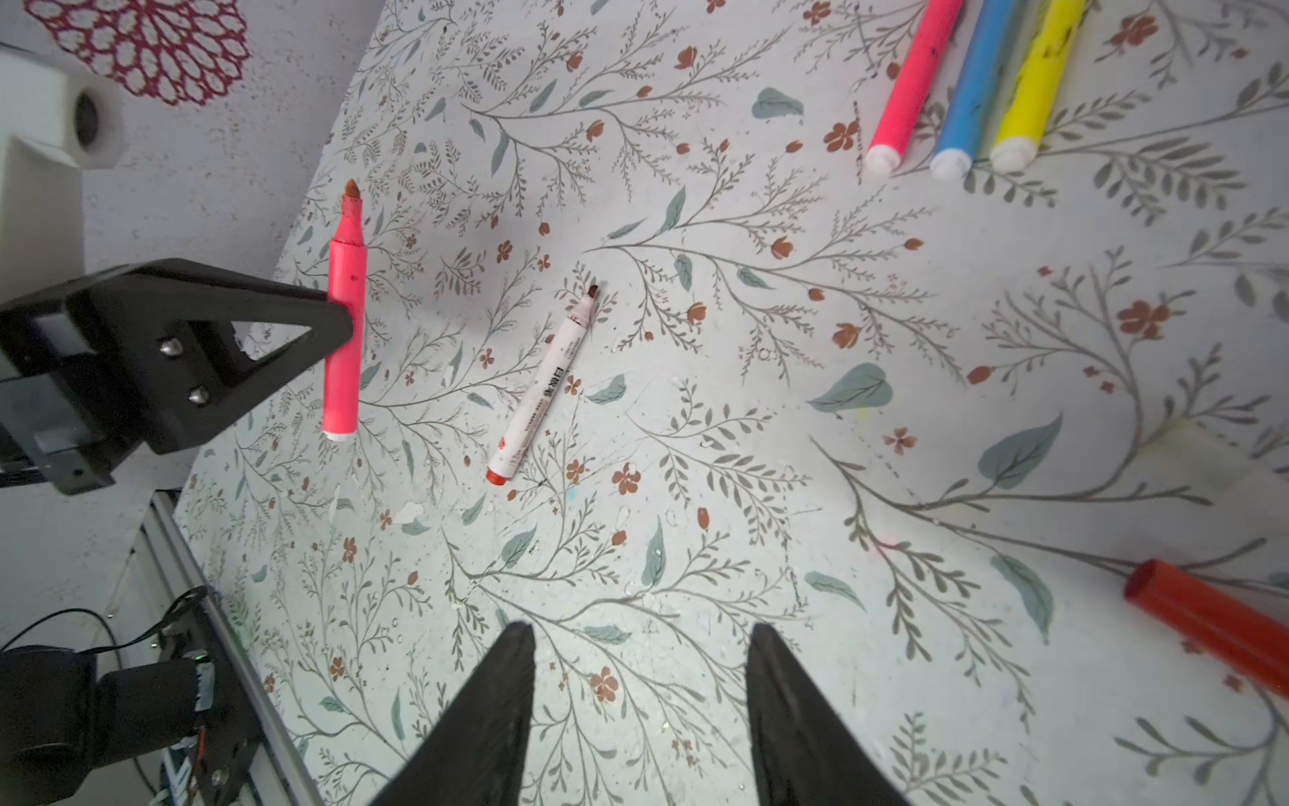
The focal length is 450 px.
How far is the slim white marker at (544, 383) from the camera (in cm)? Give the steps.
True size: about 13.6 cm
Edge pixels: (494, 484), (596, 283)
Size in the image = sqrt((596 - 494)^2 + (484 - 283)^2) = 225 px
Distance = focal length * true size / size in the image = 450 * 13.6 / 225 = 27.2 cm
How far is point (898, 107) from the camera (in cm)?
20.5
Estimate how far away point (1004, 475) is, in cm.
16.9
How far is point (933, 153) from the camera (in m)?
0.198
